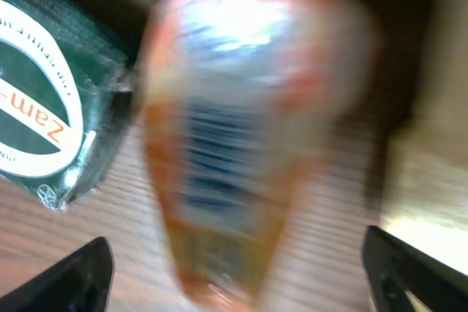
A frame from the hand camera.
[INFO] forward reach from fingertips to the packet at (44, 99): 0.01 m
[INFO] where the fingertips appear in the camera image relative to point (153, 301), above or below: above
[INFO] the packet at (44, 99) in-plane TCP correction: left 0.06 m, then up 0.05 m
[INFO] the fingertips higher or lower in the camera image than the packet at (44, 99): lower
